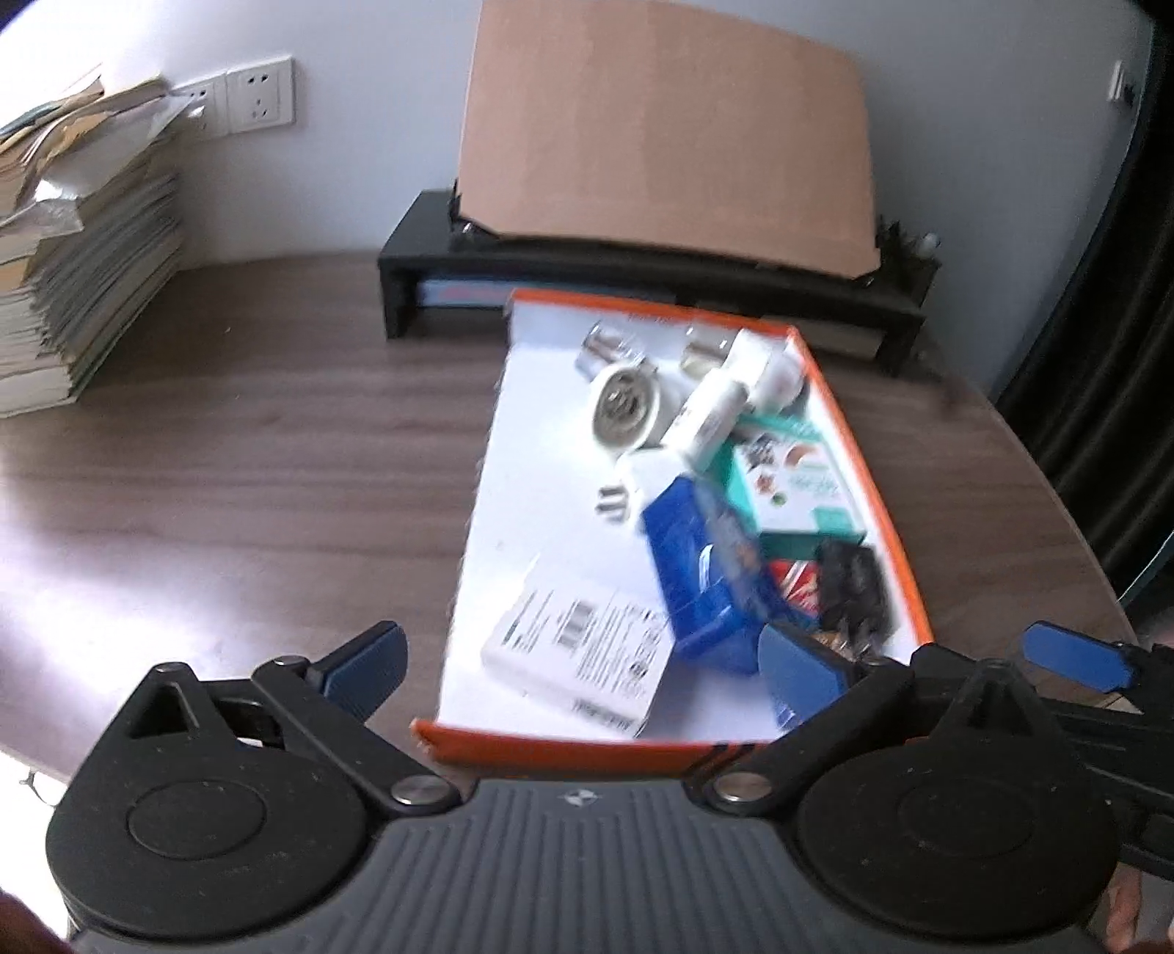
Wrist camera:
How wide must the gripper open to fit around the white cylindrical tube at (706, 419)?
Options: 146 millimetres | 87 millimetres | 52 millimetres | 31 millimetres
Answer: 31 millimetres
Please report the distance between the lens and the white cylindrical tube at (706, 419).
Options: 301 millimetres | 1476 millimetres | 869 millimetres | 512 millimetres
Answer: 301 millimetres
